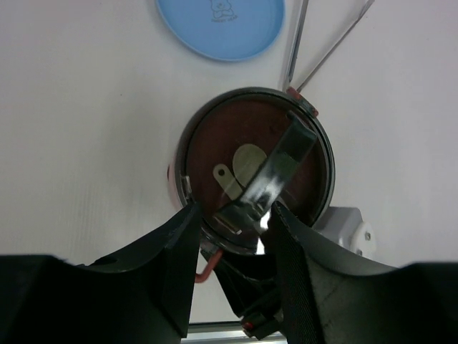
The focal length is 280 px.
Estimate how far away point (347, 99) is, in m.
0.482
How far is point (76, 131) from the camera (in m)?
0.361
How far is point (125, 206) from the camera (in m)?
0.369
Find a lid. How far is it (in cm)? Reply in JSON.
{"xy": [234, 136], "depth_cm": 23.6}
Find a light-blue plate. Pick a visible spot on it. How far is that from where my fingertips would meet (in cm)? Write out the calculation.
Where the fingertips would meet: pixel (234, 208), depth ≈ 14.9 cm
Light-blue plate: pixel (226, 30), depth ≈ 42.8 cm
Forward = object depth - fingertip depth = 42.8 - 14.9 = 27.9 cm
Right of the fingertips ≈ -1.1 cm
Down from the fingertips ≈ -23.8 cm
Straight-line distance = √(forward² + right² + down²) = √(27.9² + (-1.1)² + (-23.8)²) = 36.7 cm
